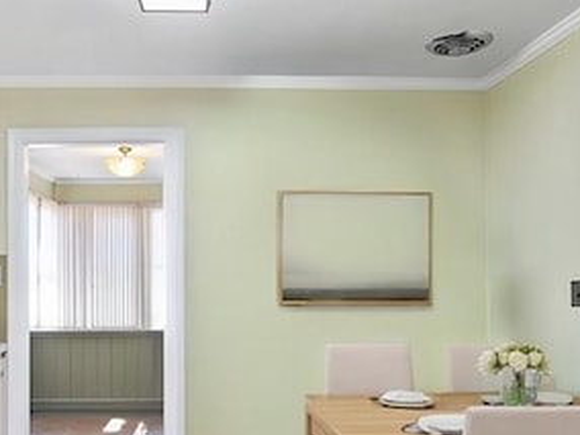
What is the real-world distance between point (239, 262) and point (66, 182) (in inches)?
127

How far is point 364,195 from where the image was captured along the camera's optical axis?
3.99 m

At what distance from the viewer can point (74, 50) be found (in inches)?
133

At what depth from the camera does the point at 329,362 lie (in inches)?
126

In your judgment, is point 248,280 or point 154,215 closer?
point 248,280

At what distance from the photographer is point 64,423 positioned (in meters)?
5.47

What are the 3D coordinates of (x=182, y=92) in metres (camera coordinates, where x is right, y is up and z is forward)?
(-0.65, 0.74, 3.91)

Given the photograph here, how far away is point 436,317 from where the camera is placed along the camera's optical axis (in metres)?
4.02

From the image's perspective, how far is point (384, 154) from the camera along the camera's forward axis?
4058 millimetres

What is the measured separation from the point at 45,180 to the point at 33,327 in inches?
56.1

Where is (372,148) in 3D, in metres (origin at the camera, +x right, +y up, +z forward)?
(0.48, 0.41, 4.05)

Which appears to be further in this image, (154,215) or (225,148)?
(154,215)

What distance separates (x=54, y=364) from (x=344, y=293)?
3381 mm

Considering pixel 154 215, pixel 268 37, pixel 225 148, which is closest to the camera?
pixel 268 37

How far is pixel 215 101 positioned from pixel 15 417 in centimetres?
221

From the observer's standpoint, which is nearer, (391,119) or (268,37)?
(268,37)

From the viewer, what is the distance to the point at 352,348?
10.7ft

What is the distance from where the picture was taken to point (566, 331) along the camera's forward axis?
3261mm

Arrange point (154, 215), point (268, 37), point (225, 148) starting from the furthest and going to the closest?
point (154, 215), point (225, 148), point (268, 37)

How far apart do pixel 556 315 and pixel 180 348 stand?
201 cm

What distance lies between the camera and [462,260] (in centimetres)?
409

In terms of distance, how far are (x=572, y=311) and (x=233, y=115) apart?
2.11m

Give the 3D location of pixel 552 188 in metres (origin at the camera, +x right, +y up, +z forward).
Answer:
(1.30, 0.13, 3.43)
